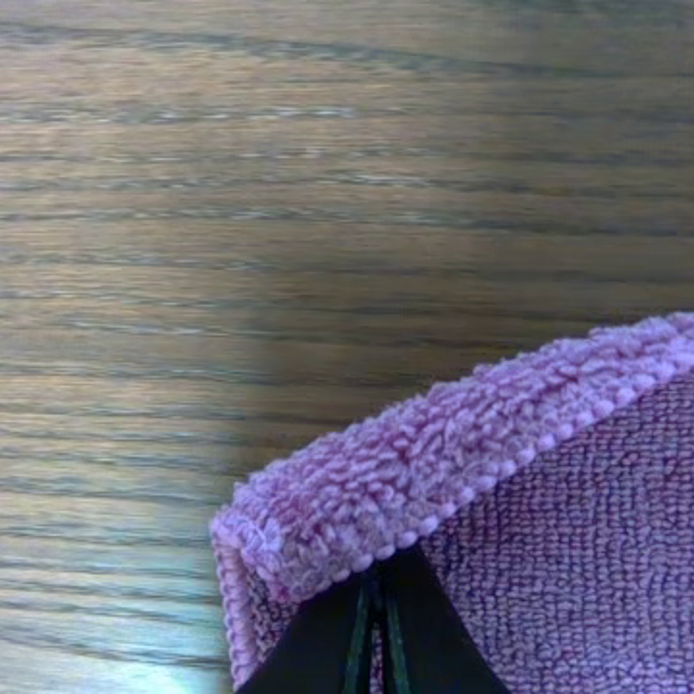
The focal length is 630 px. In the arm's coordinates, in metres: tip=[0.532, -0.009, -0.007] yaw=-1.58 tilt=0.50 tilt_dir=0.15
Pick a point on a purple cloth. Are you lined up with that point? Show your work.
Purple cloth: pixel (683, 492)
Spot straight below the gripper: (369, 562)
Error right in the image: about 0.046 m
Error up in the image: about 0.013 m
Image right, in the arm's axes = (cos(yaw), sin(yaw)) = (cos(-1.58), sin(-1.58)) = (-0.009, -1.000)
Image up, in the arm's axes = (-sin(yaw), cos(yaw)) = (1.000, -0.009)
Move = error right * image right + error up * image up = 0.046 * (-0.009, -1.000) + 0.013 * (1.000, -0.009) = (0.013, -0.046) m
New position = tip + move = (0.532, -0.009) + (0.013, -0.046) = (0.545, -0.055) m
Distance to move = sqrt(0.013^2 + (-0.046)^2) = 0.048 m
Lined up (within 0.02 m)? 0.048 >= 0.02, so no
